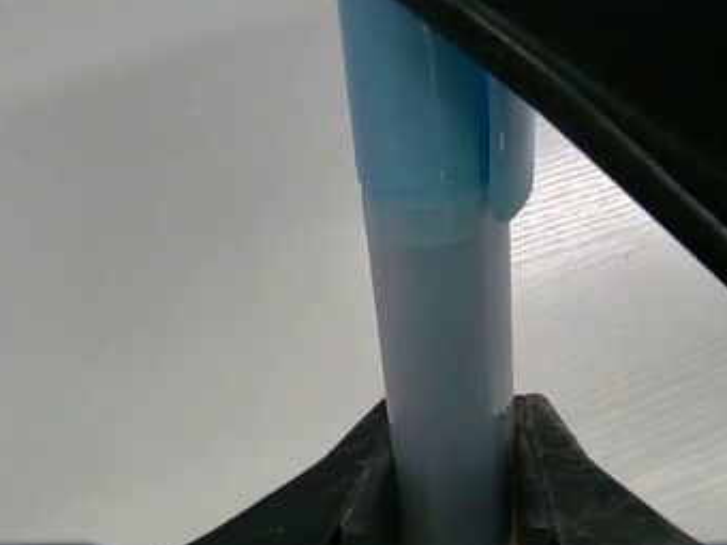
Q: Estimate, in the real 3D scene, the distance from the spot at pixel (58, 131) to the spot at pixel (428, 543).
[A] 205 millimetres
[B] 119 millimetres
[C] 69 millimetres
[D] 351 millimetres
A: D
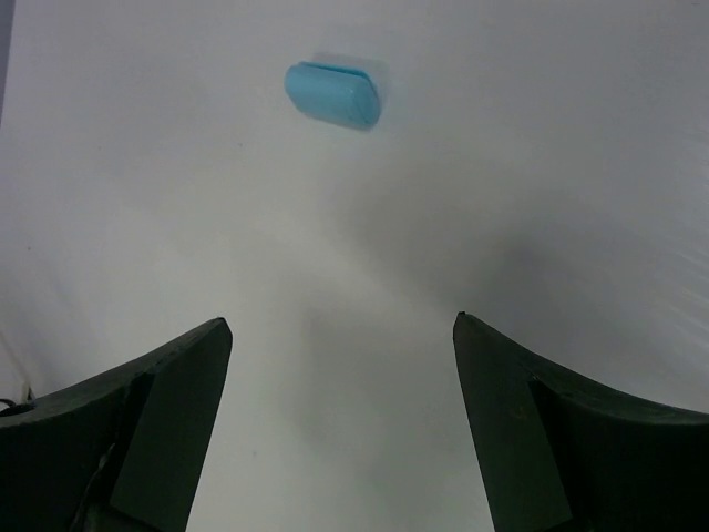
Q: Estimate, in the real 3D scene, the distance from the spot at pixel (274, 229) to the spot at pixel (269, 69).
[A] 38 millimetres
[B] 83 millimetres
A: B
